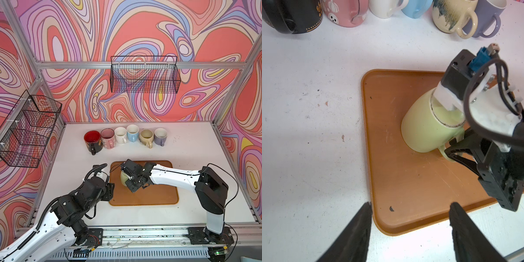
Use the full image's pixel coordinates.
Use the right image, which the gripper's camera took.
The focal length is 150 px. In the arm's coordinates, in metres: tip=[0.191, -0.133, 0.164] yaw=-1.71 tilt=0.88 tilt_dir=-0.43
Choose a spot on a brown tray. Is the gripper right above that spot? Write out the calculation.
Brown tray: at (404, 181)
Going straight down, the gripper lands at: (379, 197)
Offset right in the image: about 0.040 m
Offset up in the image: about 0.022 m
Image right, in the arm's axes = (cos(yaw), sin(yaw)) = (cos(-1.71), sin(-1.71)) = (-0.139, -0.990)
Image up, in the arm's axes = (-sin(yaw), cos(yaw)) = (0.990, -0.139)
Move = offset right * image right + offset up * image up = 0.040 * (-0.139, -0.990) + 0.022 * (0.990, -0.139) = (0.016, -0.043) m
Goal = tip + move = (0.191, -0.133) + (0.016, -0.043) = (0.207, -0.176) m
Length of the move = sqrt(0.016^2 + (-0.043)^2) = 0.046 m
Lined up (within 0.02 m)? 0.046 >= 0.02, so no
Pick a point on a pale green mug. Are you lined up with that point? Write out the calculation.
Pale green mug: at (427, 129)
Going straight down, the gripper lands at: (379, 197)
Offset right in the image: about 0.051 m
Offset up in the image: about 0.086 m
Image right, in the arm's axes = (cos(yaw), sin(yaw)) = (cos(-1.71), sin(-1.71)) = (-0.139, -0.990)
Image up, in the arm's axes = (-sin(yaw), cos(yaw)) = (0.990, -0.139)
Move = offset right * image right + offset up * image up = 0.051 * (-0.139, -0.990) + 0.086 * (0.990, -0.139) = (0.078, -0.062) m
Goal = tip + move = (0.191, -0.133) + (0.078, -0.062) = (0.269, -0.195) m
Length of the move = sqrt(0.078^2 + (-0.062)^2) = 0.100 m
Lined up (within 0.02 m)? 0.100 >= 0.02, so no
